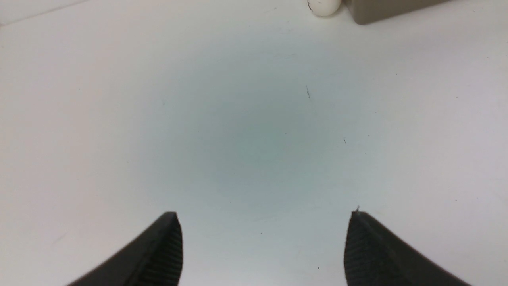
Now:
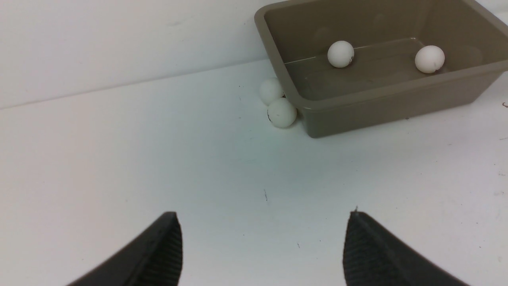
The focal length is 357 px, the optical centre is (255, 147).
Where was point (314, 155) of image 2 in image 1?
[362, 45]
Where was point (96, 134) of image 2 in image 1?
[125, 39]
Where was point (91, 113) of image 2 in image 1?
[117, 17]
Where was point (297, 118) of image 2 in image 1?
[343, 3]
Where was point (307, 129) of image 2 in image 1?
[354, 14]
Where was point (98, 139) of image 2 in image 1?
[128, 44]
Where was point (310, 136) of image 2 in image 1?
[357, 22]
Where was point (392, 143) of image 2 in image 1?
[454, 25]
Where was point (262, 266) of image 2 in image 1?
[308, 163]
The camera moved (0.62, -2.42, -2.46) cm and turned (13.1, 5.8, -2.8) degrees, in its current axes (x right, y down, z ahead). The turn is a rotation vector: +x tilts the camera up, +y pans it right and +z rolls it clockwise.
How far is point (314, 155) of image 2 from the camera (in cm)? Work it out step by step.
Match in image 1: (362, 45)
Lens distortion: small
Corrected for the turn = (362, 45) rotated by (-13.1, -5.8, 2.8) degrees = (323, 135)
Disparity in y = 135 - 155 = -20 px
Pixels from centre = 135 - 147 = -12 px
Depth = (focal length × move down - pixels from centre × move ahead) / disparity = (357 × (-2.42) - (-12) × (-2.46)) / (-20) = (-863.94 - 29.52) / (-20) = -893.46 / (-20) = 44.7 cm
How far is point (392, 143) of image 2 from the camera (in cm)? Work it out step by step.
Match in image 1: (454, 25)
Lens distortion: small
Corrected for the turn = (454, 25) rotated by (-13.1, -5.8, 2.8) degrees = (405, 123)
Disparity in y = 123 - 143 = -20 px
Pixels from centre = 123 - 147 = -24 px
Depth = (focal length × move down - pixels from centre × move ahead) / disparity = (357 × (-2.42) - (-24) × (-2.46)) / (-20) = (-863.94 - 59.04) / (-20) = -922.98 / (-20) = 46.1 cm
